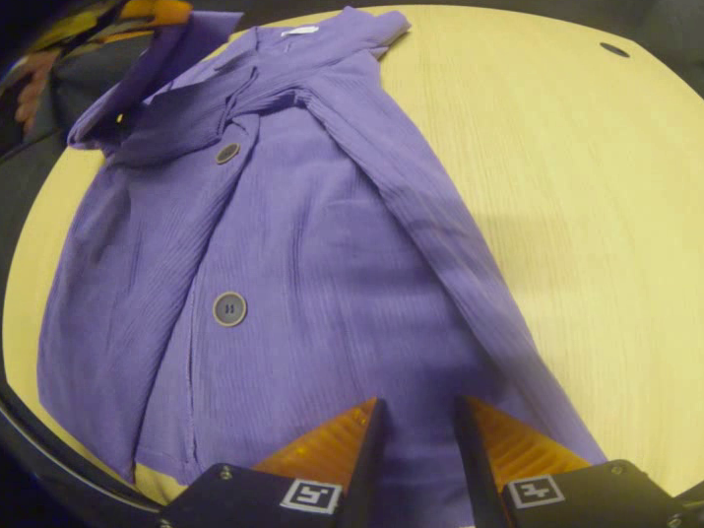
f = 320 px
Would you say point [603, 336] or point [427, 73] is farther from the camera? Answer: point [427, 73]
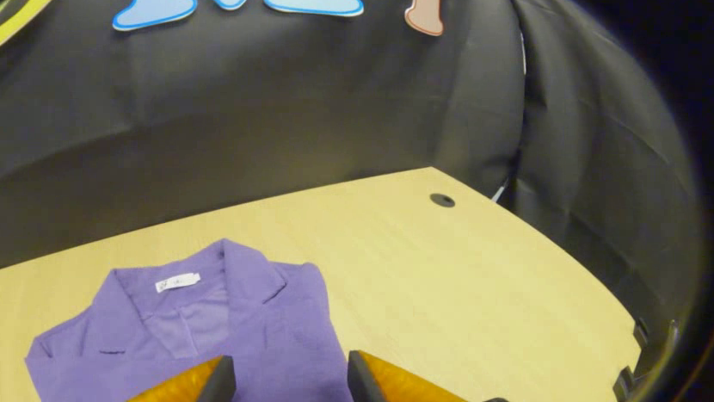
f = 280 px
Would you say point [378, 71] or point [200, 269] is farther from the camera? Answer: point [378, 71]
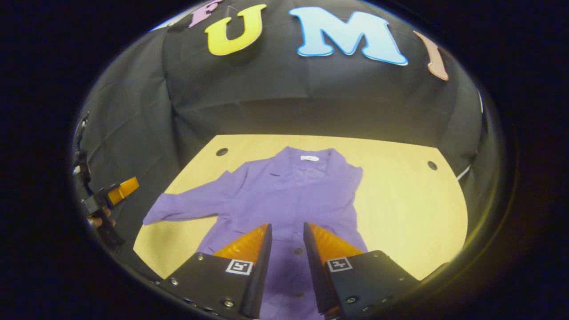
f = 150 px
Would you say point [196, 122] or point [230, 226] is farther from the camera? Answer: point [196, 122]
